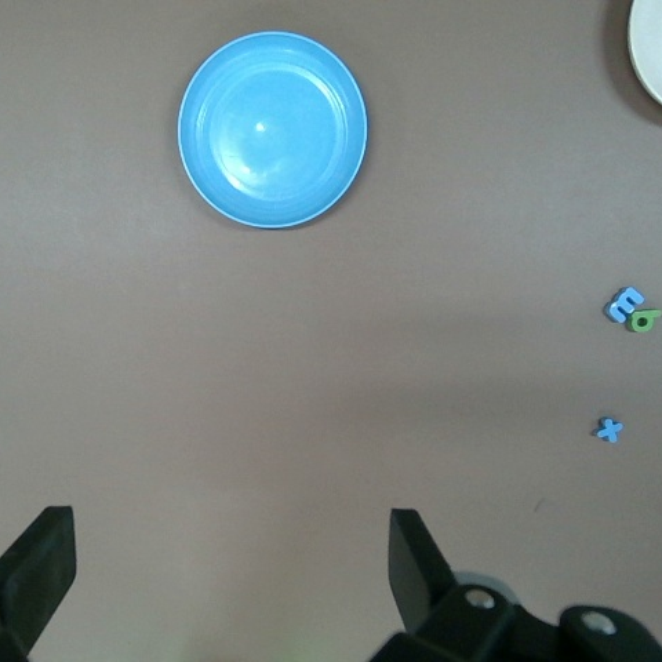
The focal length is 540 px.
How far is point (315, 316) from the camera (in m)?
0.610
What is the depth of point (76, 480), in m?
0.646
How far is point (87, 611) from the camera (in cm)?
67.1
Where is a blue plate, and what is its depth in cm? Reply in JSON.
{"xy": [275, 117], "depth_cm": 57.4}
